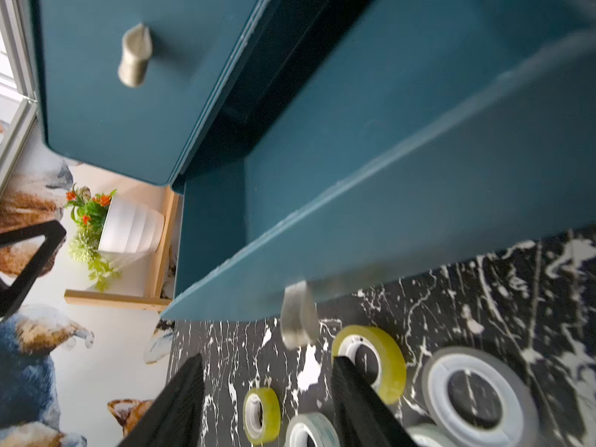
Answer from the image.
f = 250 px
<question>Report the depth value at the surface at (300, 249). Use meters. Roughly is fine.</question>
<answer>The distance between the lens and the surface at (300, 249) is 0.08 m.</answer>
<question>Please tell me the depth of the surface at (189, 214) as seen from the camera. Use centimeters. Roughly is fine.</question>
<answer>In this image, the depth of the surface at (189, 214) is roughly 18 cm.</answer>
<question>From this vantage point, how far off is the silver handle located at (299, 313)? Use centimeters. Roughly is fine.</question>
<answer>The silver handle located at (299, 313) lies at roughly 9 cm from the camera.</answer>
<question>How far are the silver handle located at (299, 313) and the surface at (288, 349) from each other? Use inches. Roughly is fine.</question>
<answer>The distance of the silver handle located at (299, 313) from the surface at (288, 349) is about 8 in.</answer>
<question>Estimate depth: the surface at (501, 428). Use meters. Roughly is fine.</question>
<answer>Relative to the camera, the surface at (501, 428) sits at a depth of 0.13 m.</answer>
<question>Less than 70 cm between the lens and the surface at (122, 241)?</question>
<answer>yes</answer>
